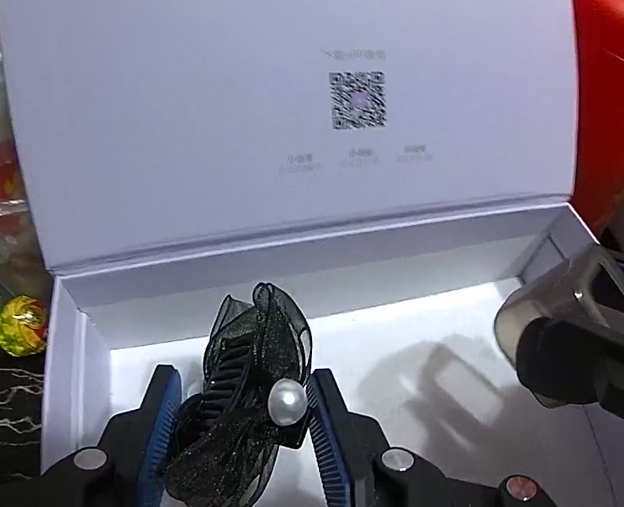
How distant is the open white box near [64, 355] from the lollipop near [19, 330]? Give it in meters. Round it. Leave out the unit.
0.06
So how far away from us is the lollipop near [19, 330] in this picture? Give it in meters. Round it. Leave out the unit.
0.15
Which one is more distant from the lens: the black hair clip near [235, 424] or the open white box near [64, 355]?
open white box
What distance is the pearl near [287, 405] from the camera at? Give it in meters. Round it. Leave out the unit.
0.09
